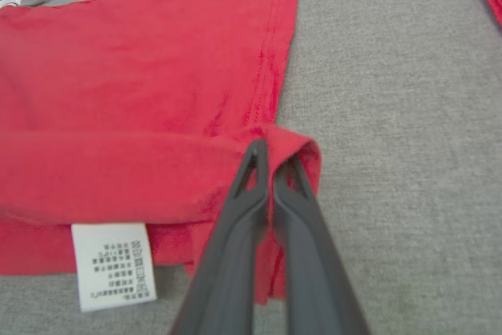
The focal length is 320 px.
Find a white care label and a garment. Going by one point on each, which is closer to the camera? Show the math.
White care label: pixel (113, 264), depth: about 11.2 cm
Garment: pixel (53, 96), depth: about 19.8 cm
Comparison: 11.2 < 19.8
Closer to the camera: white care label
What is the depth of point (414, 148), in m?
0.137
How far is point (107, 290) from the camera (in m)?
0.110
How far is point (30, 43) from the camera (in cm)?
24.8
